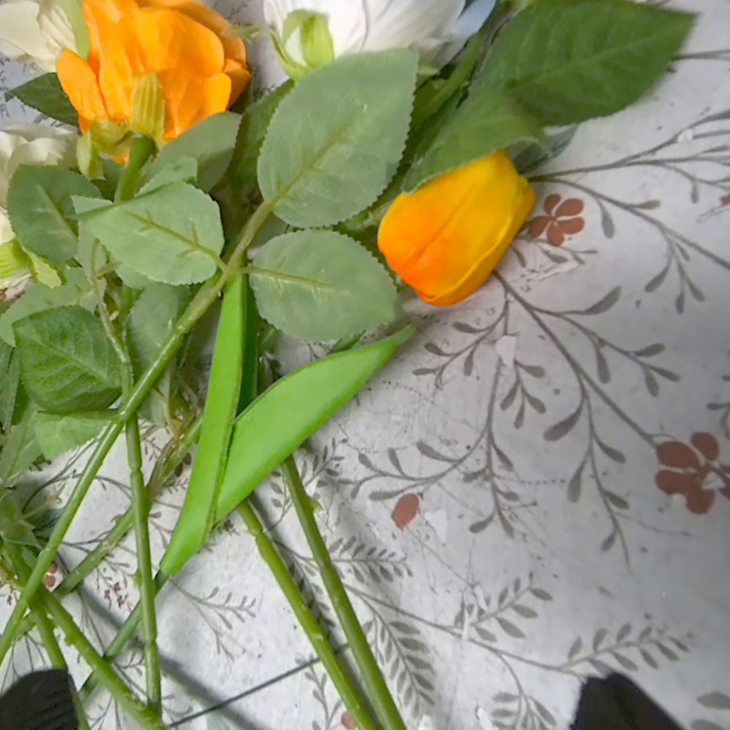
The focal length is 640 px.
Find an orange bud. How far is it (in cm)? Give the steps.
Pixel: (448, 229)
Endpoints: (397, 273), (524, 179)
Apparent size = √((524 - 397)² + (273 - 179)²) = 158 px
Actual size ≈ 4.3 cm
Distance = focal length × actual size / apparent size = 640 × 4.3 / 158 = 17.4 cm
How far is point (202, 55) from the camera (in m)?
0.257
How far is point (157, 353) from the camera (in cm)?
22.4
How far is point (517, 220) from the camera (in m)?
0.182
